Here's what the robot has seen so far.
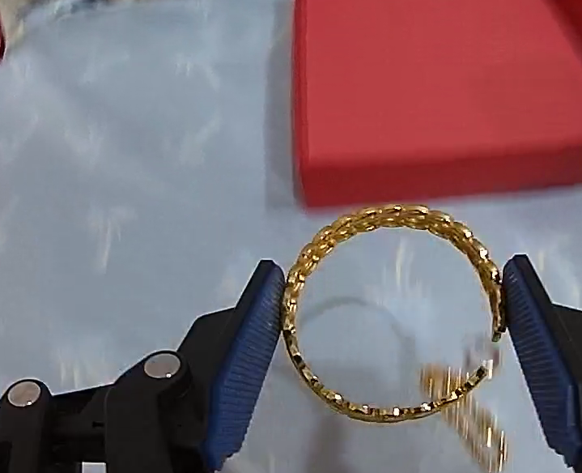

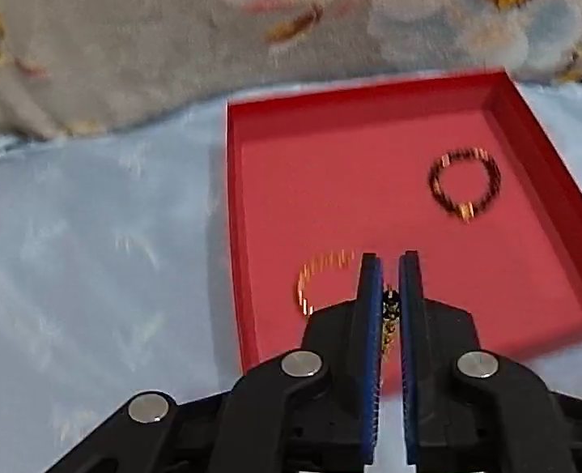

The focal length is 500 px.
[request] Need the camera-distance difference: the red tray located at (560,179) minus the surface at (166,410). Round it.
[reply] 25 cm
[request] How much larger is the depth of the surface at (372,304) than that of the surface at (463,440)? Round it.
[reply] 3 cm
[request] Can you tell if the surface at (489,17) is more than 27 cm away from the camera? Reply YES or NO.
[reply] YES
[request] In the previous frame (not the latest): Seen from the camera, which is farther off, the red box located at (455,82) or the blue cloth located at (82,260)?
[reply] The red box
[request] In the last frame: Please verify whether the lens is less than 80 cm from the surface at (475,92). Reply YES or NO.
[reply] YES
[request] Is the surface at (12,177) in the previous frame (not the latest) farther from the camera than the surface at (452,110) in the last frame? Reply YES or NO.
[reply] NO
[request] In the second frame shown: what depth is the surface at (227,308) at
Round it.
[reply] 35 cm
